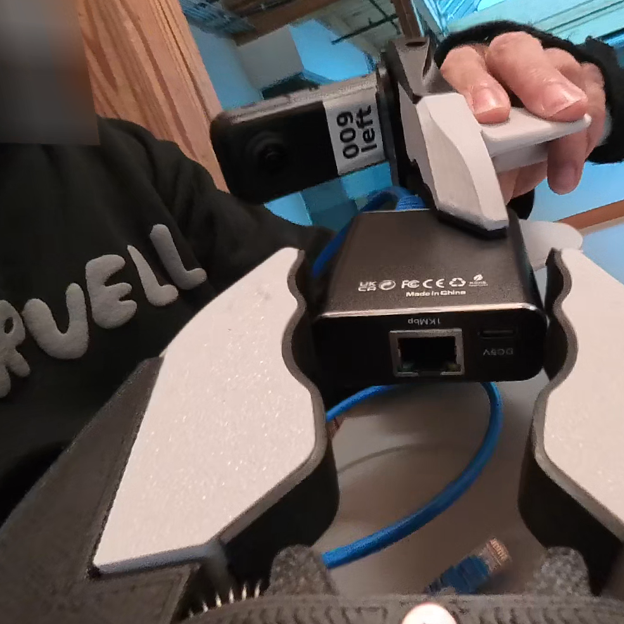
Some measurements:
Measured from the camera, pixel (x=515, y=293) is eleven centimetres away.
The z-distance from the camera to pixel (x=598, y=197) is eighty-three centimetres.
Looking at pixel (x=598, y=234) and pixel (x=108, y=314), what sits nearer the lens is pixel (x=108, y=314).
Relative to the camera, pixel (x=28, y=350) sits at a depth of thirty-seven centimetres.
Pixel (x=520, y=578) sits twenty centimetres from the camera.
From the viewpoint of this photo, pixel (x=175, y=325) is forty-two centimetres away.
